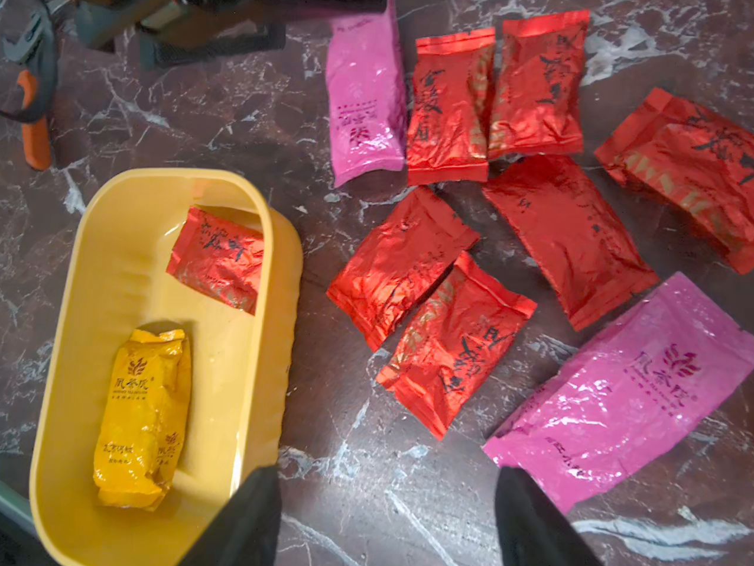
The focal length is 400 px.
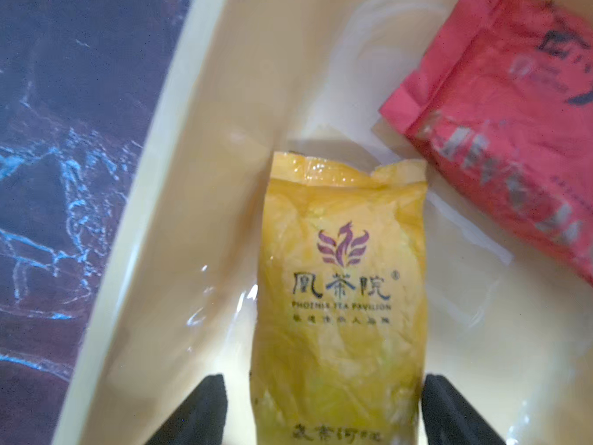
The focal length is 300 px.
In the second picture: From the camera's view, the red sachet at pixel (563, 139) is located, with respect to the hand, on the right.
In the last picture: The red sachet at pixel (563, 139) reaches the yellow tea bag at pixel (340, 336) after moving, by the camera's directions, 6.2 cm left, 5.3 cm down and 0.5 cm forward.
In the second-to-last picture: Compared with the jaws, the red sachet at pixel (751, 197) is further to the right in the image.
